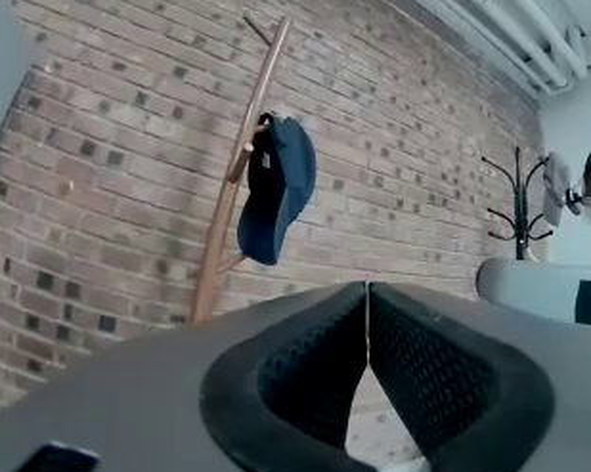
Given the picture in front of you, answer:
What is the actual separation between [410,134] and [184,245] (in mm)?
925

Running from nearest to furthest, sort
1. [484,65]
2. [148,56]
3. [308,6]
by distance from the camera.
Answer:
[148,56], [308,6], [484,65]

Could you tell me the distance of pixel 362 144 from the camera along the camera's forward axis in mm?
987

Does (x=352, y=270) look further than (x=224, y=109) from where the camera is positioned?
Yes

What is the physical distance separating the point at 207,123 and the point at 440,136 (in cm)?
100.0

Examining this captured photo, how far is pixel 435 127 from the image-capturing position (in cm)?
113.6

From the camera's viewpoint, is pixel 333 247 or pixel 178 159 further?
pixel 333 247

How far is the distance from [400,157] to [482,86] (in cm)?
91.9

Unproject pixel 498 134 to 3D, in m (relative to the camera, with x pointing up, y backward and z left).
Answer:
(0.545, -1.355, -1.189)

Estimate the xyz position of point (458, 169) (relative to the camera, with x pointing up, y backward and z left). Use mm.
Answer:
(287, -1200, -764)

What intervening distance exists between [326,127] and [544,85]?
1.876 meters

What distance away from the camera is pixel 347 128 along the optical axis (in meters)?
0.958

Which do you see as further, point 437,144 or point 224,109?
point 437,144

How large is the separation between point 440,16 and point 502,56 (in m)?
0.633

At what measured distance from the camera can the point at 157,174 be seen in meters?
0.756

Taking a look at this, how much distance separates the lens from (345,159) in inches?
37.90

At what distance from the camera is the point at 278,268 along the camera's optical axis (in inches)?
35.37

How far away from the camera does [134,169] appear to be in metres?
0.733

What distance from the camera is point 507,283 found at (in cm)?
12.8

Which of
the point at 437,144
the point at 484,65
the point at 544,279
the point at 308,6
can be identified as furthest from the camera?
the point at 484,65

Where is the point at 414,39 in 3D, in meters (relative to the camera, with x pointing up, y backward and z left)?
(0.940, -1.089, -0.553)

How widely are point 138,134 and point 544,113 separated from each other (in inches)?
102.78

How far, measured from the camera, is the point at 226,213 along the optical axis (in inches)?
21.08
